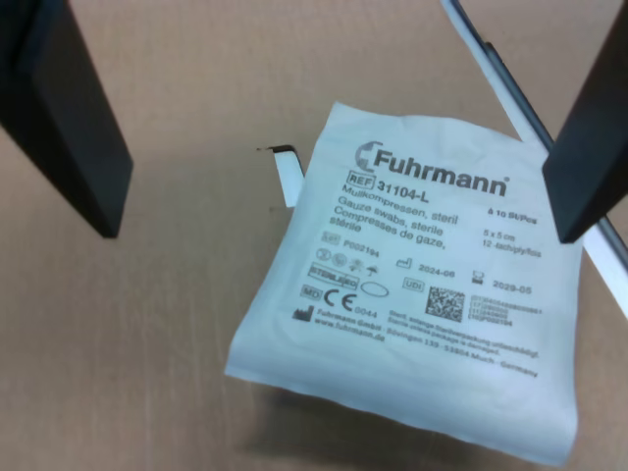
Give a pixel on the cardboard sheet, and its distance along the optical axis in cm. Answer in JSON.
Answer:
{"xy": [196, 323], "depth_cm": 16.9}

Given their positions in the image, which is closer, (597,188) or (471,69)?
(597,188)

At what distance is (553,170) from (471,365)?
0.147 ft

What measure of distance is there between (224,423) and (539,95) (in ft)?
0.53

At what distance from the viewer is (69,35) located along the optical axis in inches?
3.69

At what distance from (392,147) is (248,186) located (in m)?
0.05

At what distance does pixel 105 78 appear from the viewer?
0.23m

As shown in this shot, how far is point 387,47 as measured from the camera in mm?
241

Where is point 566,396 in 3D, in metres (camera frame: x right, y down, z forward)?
(0.052, 0.034, 0.128)

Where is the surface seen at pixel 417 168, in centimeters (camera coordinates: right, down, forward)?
(2.7, -1.8, 16.4)

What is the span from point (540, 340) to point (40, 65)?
0.367ft

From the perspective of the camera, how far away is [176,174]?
0.663ft

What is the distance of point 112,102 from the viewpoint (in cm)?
22.3

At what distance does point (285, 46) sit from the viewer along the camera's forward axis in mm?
242

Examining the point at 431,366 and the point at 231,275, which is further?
the point at 231,275

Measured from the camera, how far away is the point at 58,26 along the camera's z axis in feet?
0.29

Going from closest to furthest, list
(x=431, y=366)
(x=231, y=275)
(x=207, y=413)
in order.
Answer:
1. (x=431, y=366)
2. (x=207, y=413)
3. (x=231, y=275)

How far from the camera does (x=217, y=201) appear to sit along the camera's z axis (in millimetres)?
195
